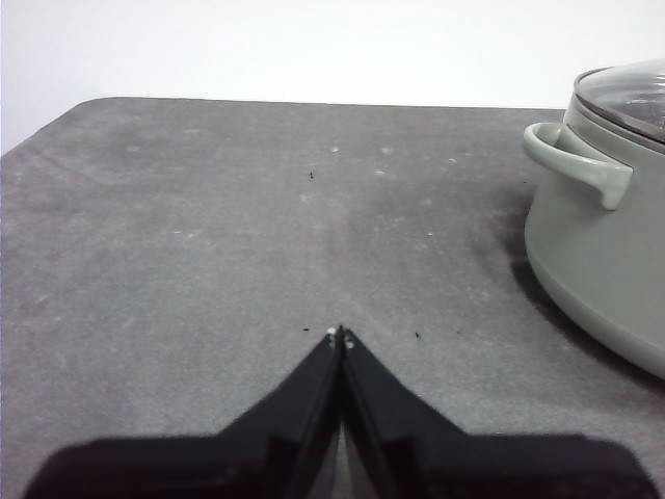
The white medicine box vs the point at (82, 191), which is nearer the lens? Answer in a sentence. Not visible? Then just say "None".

None

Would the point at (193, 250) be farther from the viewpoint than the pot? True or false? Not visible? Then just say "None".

True.

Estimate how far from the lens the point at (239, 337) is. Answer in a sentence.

The depth at the point at (239, 337) is 30.2 cm.

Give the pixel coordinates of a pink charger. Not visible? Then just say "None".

None

